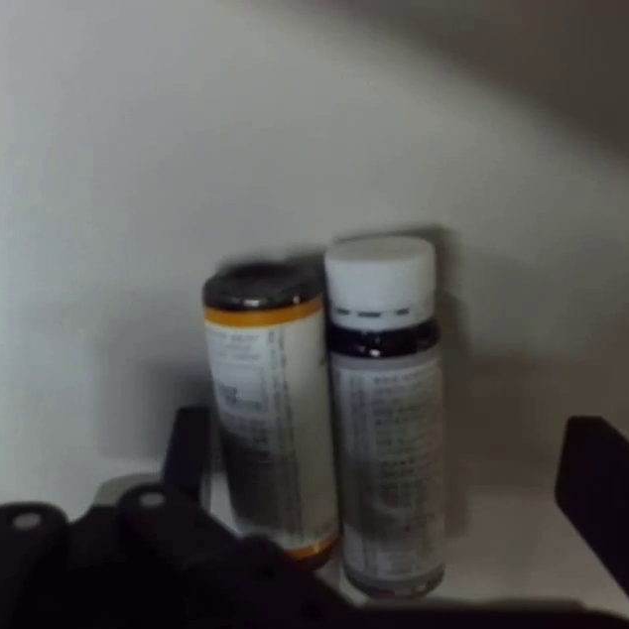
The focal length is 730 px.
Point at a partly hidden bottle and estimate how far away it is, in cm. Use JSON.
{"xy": [382, 269], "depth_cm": 13.8}
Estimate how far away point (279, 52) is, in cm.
13.9
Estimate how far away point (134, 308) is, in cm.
15.4
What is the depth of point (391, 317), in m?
0.14
